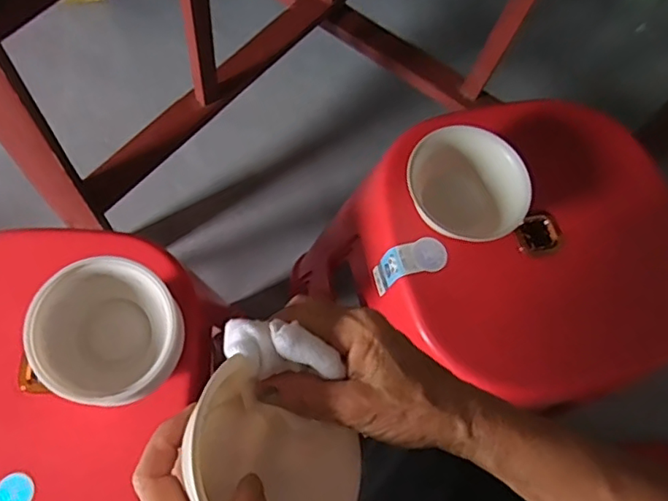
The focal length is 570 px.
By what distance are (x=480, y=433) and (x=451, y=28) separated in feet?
4.54

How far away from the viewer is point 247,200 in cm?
114.1

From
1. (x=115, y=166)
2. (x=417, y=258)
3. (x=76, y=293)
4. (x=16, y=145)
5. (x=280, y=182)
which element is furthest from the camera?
(x=280, y=182)

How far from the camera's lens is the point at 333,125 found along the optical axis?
4.037 ft

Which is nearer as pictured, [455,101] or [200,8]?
[200,8]

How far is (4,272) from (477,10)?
1273 millimetres

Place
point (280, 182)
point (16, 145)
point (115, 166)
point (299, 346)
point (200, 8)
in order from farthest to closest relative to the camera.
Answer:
point (280, 182), point (115, 166), point (200, 8), point (16, 145), point (299, 346)

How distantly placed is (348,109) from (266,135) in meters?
0.19

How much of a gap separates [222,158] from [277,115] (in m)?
0.19

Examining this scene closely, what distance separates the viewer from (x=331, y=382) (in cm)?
29.9

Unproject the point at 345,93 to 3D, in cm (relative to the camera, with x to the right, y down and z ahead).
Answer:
(2.5, -35.1, 128.1)

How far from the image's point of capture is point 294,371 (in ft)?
0.99

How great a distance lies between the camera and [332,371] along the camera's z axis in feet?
0.97

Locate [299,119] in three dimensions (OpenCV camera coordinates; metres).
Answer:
(-0.077, -0.290, 1.258)

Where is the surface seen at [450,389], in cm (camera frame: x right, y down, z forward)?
(6.0, 7.2, 29.8)

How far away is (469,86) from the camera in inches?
38.26

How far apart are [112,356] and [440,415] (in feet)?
1.03

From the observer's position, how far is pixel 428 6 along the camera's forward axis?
1.48m

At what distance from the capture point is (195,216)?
44.00 inches

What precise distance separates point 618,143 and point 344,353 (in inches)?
15.93

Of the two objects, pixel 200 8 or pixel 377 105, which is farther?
pixel 377 105

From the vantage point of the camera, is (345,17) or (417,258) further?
(345,17)

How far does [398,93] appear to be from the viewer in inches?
48.13
